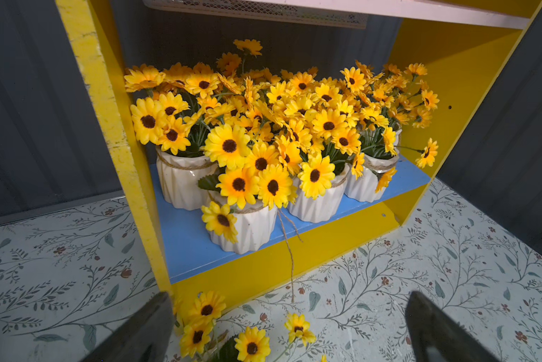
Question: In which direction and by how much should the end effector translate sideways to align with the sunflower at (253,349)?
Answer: left by 0.03 m

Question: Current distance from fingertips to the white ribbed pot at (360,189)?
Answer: 0.31 m

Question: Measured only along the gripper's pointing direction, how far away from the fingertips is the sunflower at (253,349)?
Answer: 0.08 m

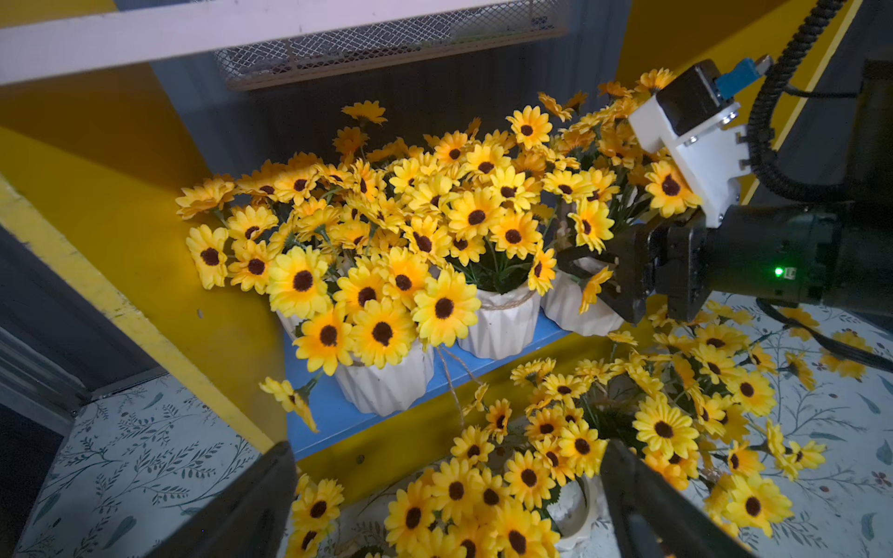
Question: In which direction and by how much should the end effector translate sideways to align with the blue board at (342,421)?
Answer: left by 0.09 m

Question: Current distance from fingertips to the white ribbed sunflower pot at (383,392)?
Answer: 0.16 m

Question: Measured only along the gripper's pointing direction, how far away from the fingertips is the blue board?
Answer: 0.13 m

